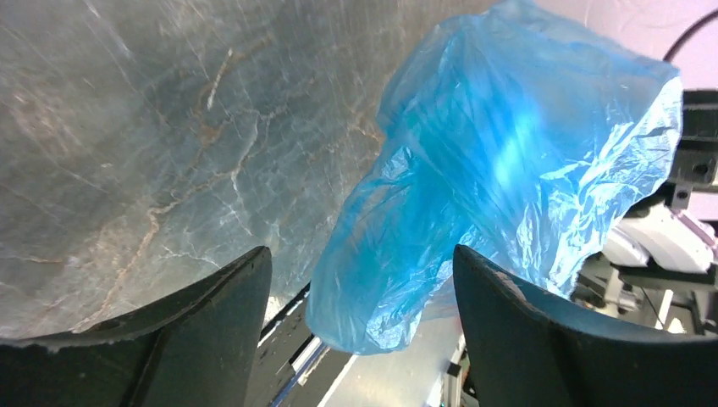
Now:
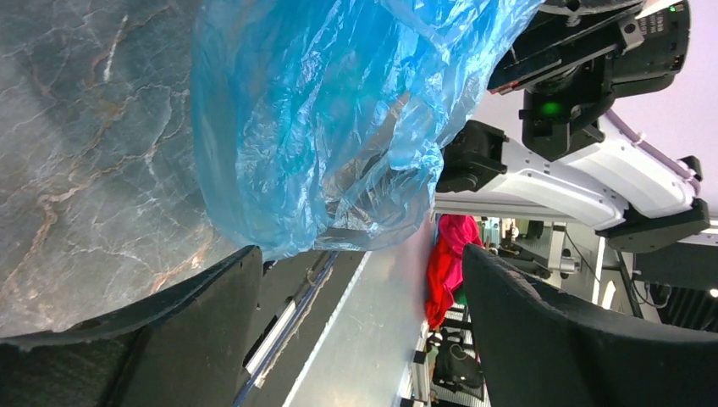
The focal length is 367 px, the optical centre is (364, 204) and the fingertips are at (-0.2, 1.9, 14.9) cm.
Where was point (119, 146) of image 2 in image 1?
[212, 165]
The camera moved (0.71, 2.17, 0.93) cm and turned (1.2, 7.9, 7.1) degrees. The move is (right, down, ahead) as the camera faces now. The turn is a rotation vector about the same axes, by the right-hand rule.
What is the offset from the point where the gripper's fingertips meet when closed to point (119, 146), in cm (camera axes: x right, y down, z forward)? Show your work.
Same point in image 1: (212, 165)
Lens distortion: small
Without the rotation = (212, 165) rotated by (-1.2, -7.9, -7.1) degrees = (146, 194)
Parallax in y = 194 − 146 = 48 px
Pixels from centre = 194 − 204 = -10 px
Depth = (focal length × move down − pixels from centre × move ahead) / parallax = (367 × 2.17 − (-10) × 0.93) / 48 = (796.39 − (-9.3)) / 48 = 805.69 / 48 = 16.8 cm
Right of the camera ≈ -11.4 cm
Down from the camera ≈ -2.7 cm
Offset = (right, down, depth) − fingertips = (-11.4, -2.7, 16.8) − (-0.2, 1.9, 14.9) = (-11.2, -4.6, 1.9) cm
If I closed now, would that point be between the fingertips? no
